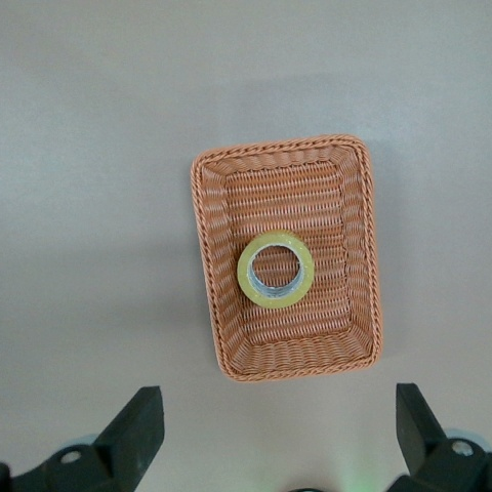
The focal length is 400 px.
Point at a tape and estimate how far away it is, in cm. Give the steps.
Position in the image: (273, 297)
Endpoints: (248, 297), (302, 243)
Apparent size = √((302 − 248)² + (297 − 243)²) = 76 px
Real size ≈ 11.4 cm
Distance from the camera = focal length × real size ÷ apparent size = 400 × 11.4 ÷ 76 = 60.0 cm
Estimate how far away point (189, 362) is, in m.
0.65
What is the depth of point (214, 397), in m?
0.66
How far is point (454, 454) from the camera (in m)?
0.10
